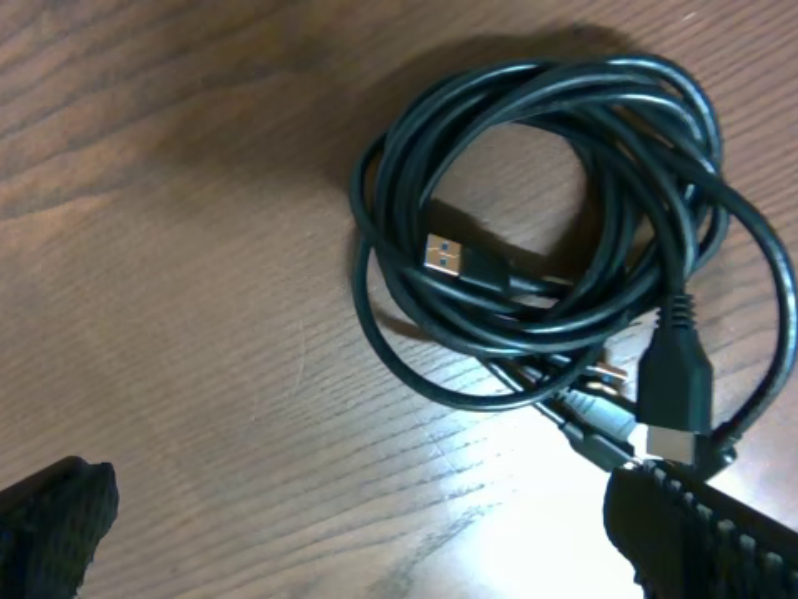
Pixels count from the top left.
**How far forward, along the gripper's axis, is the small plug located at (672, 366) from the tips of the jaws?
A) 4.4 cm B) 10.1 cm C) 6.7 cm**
C)

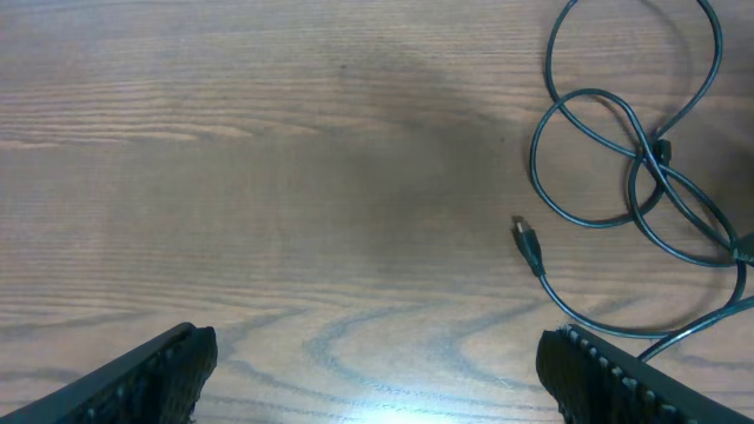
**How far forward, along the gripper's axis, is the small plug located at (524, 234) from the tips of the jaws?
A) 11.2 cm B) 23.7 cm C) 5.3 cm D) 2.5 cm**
B)

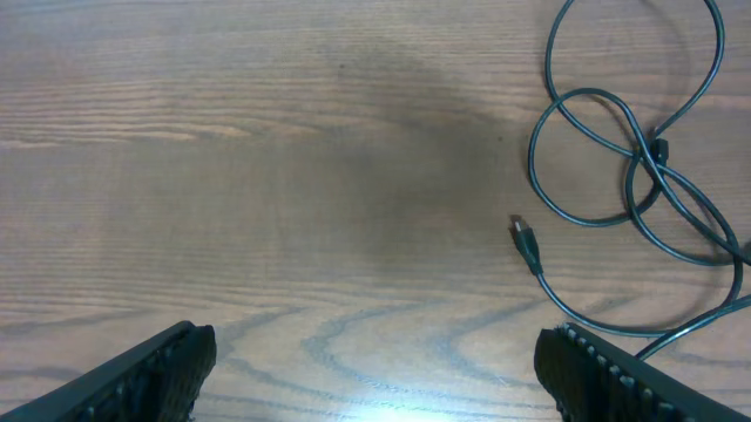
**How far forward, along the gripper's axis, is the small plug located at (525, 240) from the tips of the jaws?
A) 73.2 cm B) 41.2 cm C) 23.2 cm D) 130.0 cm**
C)

